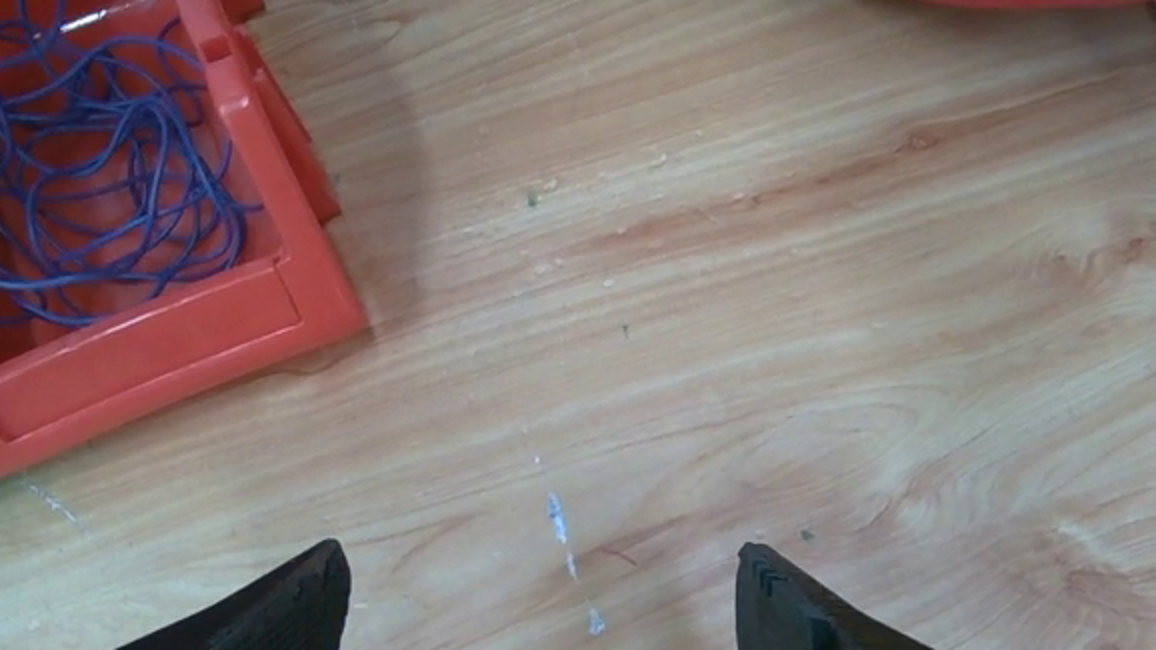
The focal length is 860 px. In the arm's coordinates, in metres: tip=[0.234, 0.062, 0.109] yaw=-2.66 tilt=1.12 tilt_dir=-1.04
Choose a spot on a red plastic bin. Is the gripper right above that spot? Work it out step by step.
Red plastic bin: at (11, 391)
Going straight down, the gripper lands at: (597, 612)
Gap right in the picture ≈ -0.154 m
Gap up in the picture ≈ 0.056 m
Picture right, in the arm's axes = (cos(yaw), sin(yaw)) = (cos(-2.66), sin(-2.66)) = (-0.886, -0.463)
Picture up, in the arm's axes = (-sin(yaw), cos(yaw)) = (0.463, -0.886)
Move = gap right · picture right + gap up · picture up = -0.154 · (-0.886, -0.463) + 0.056 · (0.463, -0.886) = (0.162, 0.022) m
Goal = tip + move = (0.234, 0.062) + (0.162, 0.022) = (0.396, 0.084) m
Distance to move = √(0.162² + 0.022²) = 0.163 m
Lined up (within 0.02 m)? 0.163 ≥ 0.02, so no
